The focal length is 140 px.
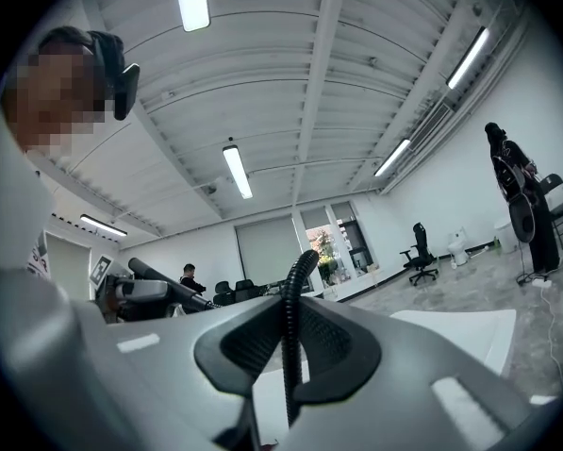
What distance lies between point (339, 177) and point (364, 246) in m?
2.059

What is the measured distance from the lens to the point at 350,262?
3.380m

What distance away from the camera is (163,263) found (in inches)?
129.51

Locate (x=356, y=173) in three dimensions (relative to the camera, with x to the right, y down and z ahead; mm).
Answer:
(1934, -1370, 3255)

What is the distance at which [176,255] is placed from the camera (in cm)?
337.9

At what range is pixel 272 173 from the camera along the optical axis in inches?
103.63

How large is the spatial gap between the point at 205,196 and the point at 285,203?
192.1cm

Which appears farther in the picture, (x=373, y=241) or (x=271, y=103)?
(x=373, y=241)

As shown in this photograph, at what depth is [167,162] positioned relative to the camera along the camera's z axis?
1.520 meters

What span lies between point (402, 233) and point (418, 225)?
1.790 m

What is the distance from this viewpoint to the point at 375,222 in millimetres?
3682

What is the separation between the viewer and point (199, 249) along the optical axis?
345.6cm

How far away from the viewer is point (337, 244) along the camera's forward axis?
3.608 metres

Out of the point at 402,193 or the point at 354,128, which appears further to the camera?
the point at 402,193

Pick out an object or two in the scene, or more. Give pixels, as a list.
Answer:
- ribbed black hose (290, 302)

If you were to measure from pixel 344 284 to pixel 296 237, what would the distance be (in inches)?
68.20

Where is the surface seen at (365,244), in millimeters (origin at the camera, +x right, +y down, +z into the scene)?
(2398, 555, 3639)

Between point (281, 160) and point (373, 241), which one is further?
point (373, 241)
